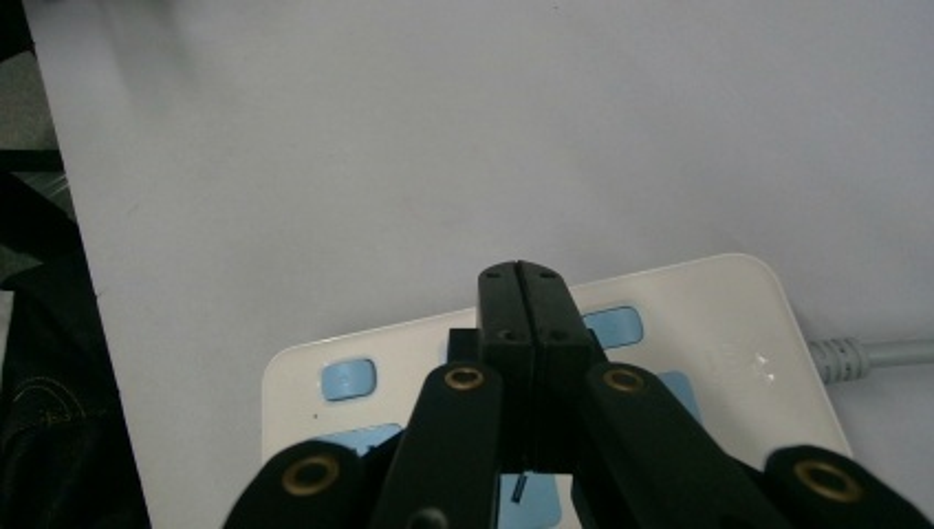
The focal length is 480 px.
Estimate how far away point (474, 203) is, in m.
0.199
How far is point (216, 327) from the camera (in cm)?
20.9
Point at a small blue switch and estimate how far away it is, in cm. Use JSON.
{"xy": [349, 378], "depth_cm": 15.4}
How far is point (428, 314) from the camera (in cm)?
18.7
